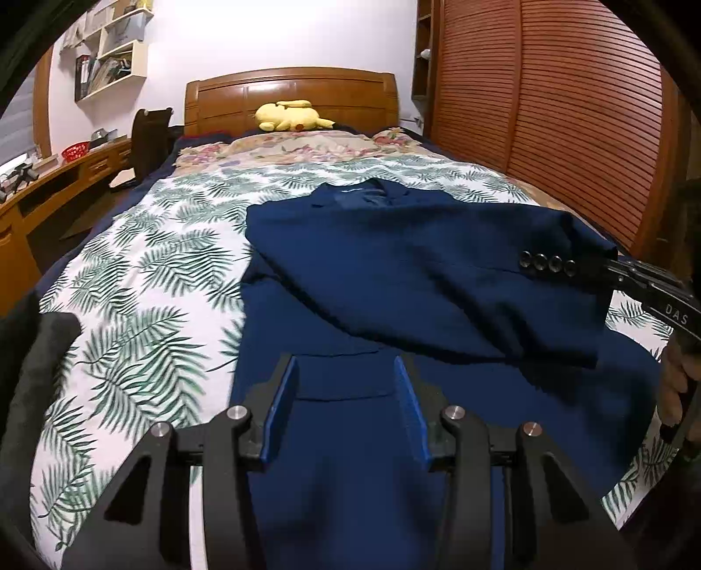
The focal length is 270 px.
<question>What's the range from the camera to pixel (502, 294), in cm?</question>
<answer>around 20.3 cm</answer>
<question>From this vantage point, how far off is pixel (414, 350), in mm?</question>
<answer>around 236 mm</answer>
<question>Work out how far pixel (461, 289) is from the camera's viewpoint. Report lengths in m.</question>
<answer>around 0.224 m</answer>
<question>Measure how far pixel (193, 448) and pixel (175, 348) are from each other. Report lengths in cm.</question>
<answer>around 21.3 cm</answer>
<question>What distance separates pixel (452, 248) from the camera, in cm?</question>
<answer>around 23.2 cm</answer>
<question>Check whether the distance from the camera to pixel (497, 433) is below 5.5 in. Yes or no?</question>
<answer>yes</answer>
